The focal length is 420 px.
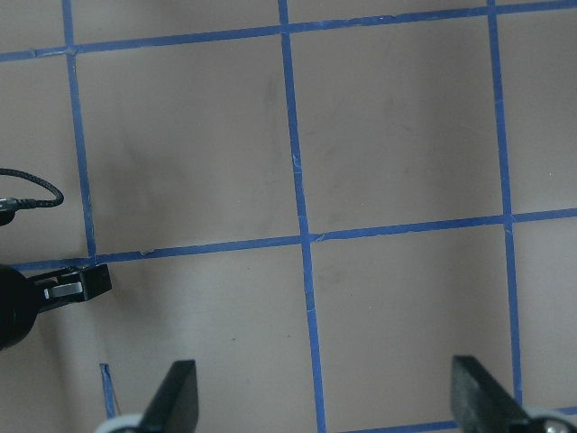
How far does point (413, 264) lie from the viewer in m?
0.488

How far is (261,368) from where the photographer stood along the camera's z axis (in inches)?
19.36

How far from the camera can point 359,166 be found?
1.574ft

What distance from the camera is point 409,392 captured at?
0.497 meters

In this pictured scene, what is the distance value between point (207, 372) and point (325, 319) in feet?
0.494

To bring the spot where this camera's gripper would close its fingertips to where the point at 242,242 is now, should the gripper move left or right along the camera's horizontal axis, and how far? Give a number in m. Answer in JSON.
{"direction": "left", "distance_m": 0.066}

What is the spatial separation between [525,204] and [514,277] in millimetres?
86

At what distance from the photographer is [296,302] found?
0.488 metres

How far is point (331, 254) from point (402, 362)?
0.154 m

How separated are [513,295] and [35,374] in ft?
1.860

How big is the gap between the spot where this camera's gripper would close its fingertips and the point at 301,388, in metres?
0.363

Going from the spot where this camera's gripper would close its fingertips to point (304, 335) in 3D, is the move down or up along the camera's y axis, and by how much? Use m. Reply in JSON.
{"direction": "down", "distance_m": 0.080}

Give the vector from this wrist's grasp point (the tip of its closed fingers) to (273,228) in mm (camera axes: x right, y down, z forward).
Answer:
(-31, -45, 322)

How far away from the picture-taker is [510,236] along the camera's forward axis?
487mm

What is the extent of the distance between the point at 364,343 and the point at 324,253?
0.382ft

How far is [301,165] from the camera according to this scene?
47.9cm

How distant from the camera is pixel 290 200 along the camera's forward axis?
0.481 m

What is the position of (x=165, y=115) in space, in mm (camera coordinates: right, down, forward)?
(-140, -116, 472)

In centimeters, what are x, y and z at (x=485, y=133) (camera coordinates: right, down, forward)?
(22.5, -9.7, 48.0)

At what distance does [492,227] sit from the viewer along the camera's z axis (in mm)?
487

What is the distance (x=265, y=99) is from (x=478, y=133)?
24.7 cm

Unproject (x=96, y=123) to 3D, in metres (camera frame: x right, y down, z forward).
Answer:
(-0.218, -0.107, 0.472)
